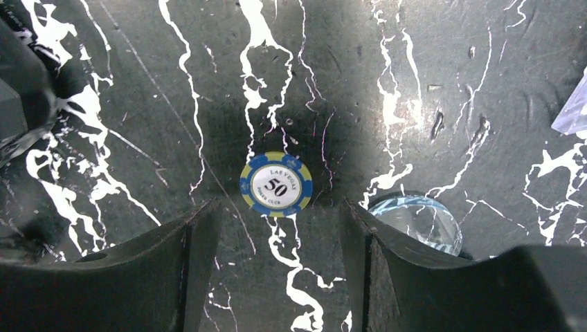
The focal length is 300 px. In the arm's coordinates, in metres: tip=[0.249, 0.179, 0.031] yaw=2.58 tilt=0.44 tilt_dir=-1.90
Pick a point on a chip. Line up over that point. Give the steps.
Chip: at (275, 178)
Going straight down, the gripper lands at: (282, 188)
Gap right in the picture ≈ -0.003 m
Gap up in the picture ≈ 0.007 m
Picture right, in the arm's axes = (cos(yaw), sin(yaw)) = (cos(2.58), sin(2.58)) = (-0.846, 0.533)
Picture up, in the arm's axes = (-sin(yaw), cos(yaw)) = (-0.533, -0.846)
Move = gap right · picture right + gap up · picture up = -0.003 · (-0.846, 0.533) + 0.007 · (-0.533, -0.846) = (-0.001, -0.008) m
Target = tip + move = (0.249, 0.179) + (-0.001, -0.008) = (0.248, 0.171) m
Length of the move = √((-0.001)² + (-0.008)²) = 0.008 m
Lined up before the move (within 0.02 m)? 0.008 < 0.02, so yes
